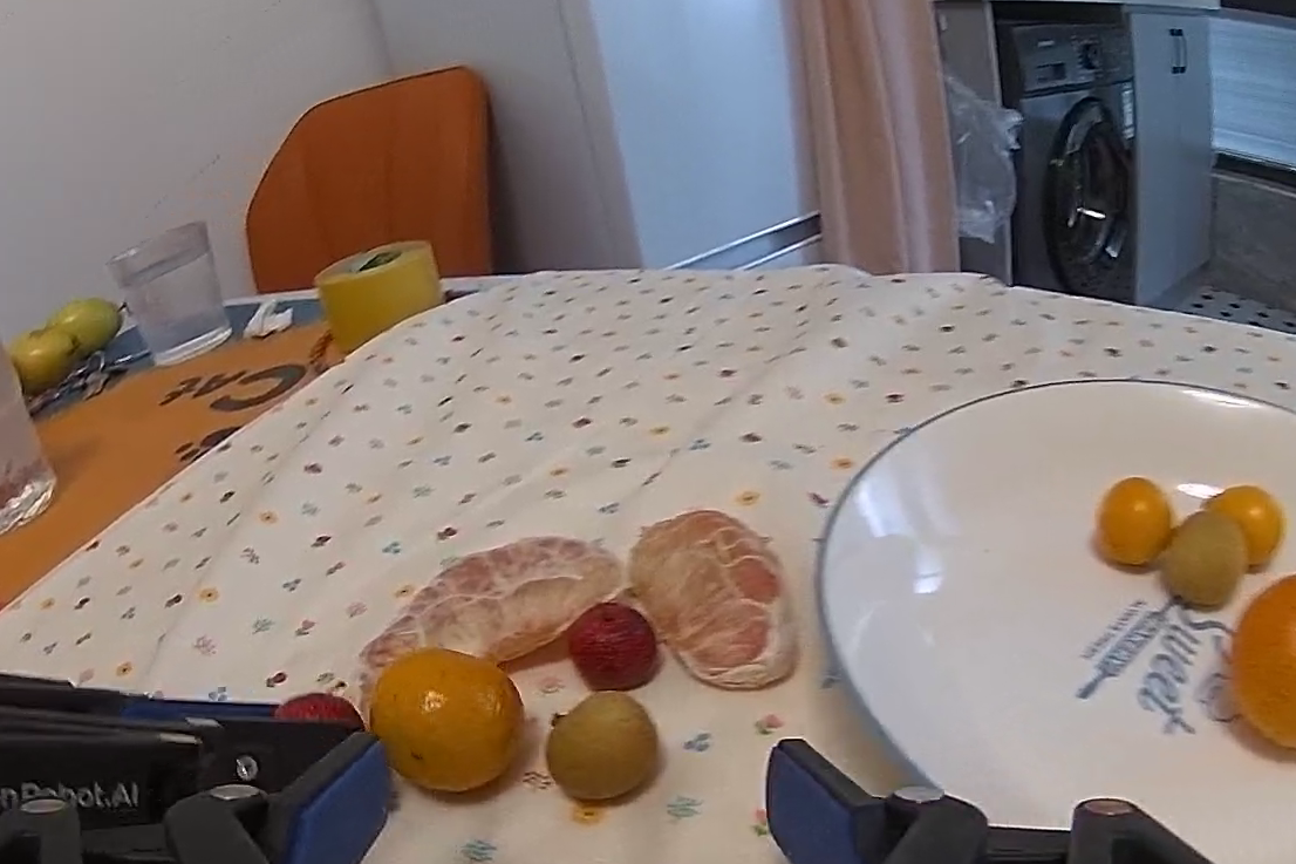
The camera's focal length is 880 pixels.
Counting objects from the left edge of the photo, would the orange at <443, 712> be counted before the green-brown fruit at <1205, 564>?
yes
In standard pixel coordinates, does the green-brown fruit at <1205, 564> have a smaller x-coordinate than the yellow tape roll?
no
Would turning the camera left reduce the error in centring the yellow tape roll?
yes
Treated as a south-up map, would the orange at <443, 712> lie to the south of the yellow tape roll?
no
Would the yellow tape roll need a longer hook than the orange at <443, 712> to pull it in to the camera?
yes
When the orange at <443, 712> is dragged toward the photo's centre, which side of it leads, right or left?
right
